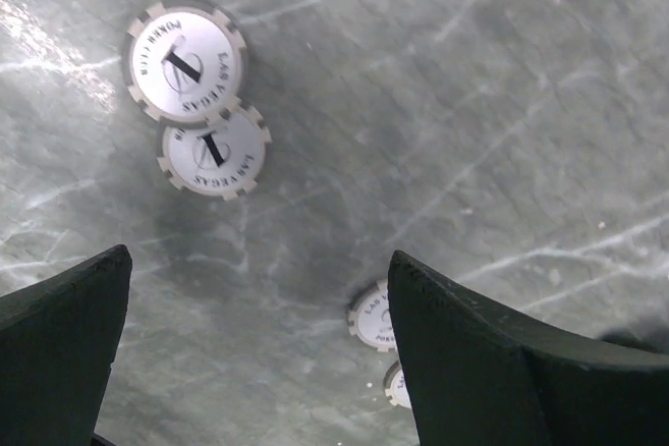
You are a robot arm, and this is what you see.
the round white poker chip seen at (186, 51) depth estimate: 140 millimeters
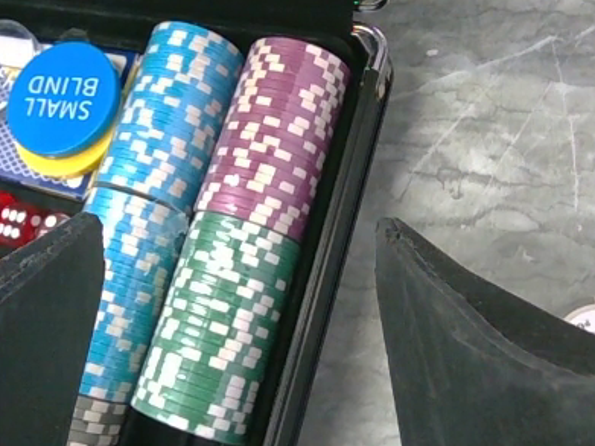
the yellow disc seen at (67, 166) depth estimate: 263 millimeters
